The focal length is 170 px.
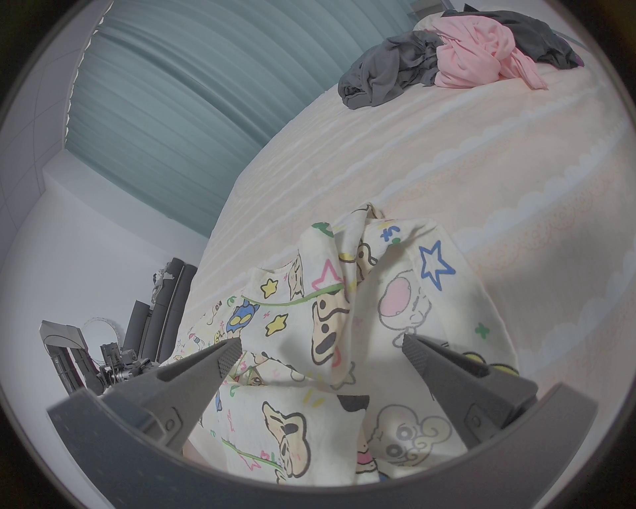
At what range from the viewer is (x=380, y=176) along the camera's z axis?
16.6cm

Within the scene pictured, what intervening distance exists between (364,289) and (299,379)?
0.092m

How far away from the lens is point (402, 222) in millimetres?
94

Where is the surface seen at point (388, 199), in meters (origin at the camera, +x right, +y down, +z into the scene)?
(0.065, -0.051, 0.146)

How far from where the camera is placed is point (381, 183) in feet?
0.526

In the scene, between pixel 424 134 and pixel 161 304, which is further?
pixel 161 304

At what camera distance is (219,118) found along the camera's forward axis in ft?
3.489

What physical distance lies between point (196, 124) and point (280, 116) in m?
0.750

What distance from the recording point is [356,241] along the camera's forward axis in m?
0.106

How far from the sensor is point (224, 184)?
1599mm

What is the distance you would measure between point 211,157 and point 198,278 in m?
1.399

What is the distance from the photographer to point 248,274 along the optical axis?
27.1 centimetres

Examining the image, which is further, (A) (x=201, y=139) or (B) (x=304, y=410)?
(A) (x=201, y=139)

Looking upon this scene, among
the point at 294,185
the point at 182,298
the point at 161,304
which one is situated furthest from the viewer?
the point at 182,298

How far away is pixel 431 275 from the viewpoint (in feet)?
0.299

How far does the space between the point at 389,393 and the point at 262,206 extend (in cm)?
39.2

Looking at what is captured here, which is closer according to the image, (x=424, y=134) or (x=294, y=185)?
(x=424, y=134)

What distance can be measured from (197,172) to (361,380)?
2060mm

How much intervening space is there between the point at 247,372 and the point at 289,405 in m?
0.109

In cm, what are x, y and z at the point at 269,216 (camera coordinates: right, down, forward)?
(-9.1, -7.5, 31.9)

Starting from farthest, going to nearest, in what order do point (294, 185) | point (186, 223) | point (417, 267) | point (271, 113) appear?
point (186, 223) → point (271, 113) → point (294, 185) → point (417, 267)

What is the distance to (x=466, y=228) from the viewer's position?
0.090 meters

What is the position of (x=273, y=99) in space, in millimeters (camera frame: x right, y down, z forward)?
(-337, -1192, 1012)
